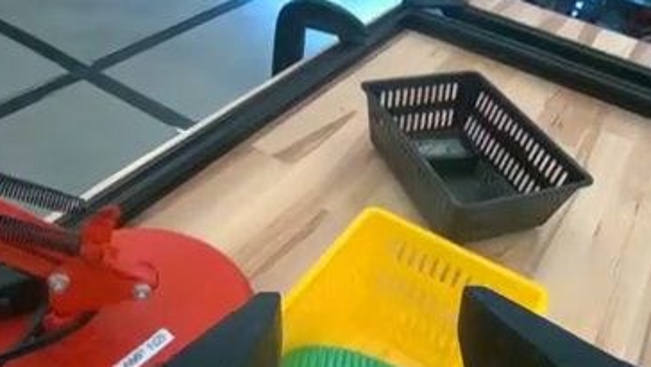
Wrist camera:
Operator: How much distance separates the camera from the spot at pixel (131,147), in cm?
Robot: 181.3 cm
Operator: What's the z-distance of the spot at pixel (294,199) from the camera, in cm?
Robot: 43.2 cm
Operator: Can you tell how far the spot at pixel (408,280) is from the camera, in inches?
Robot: 13.8 in
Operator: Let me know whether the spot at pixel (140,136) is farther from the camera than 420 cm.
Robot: Nope
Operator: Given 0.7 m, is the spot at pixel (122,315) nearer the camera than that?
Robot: Yep
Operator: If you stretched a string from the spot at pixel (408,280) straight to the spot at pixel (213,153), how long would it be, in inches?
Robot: 7.5 in
